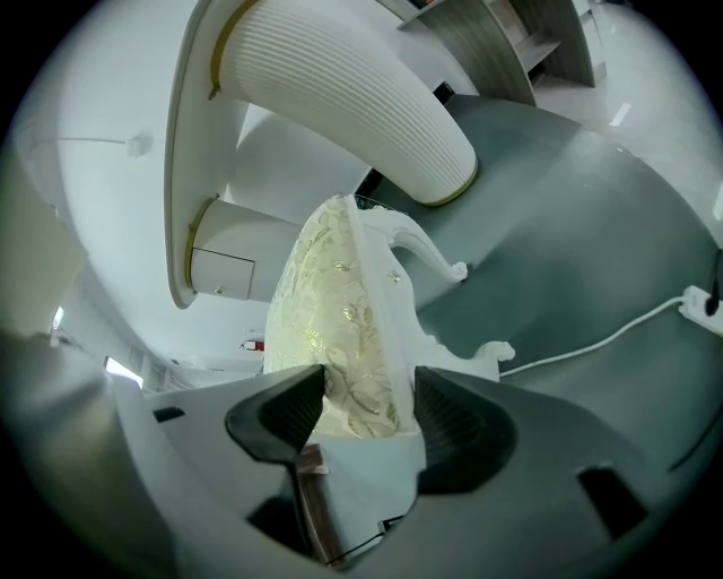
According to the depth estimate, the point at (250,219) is 21 in from the camera.
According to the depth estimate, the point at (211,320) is 57 in from the camera.
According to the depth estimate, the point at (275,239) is 23 in from the camera.
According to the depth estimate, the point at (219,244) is 19 in from the camera.
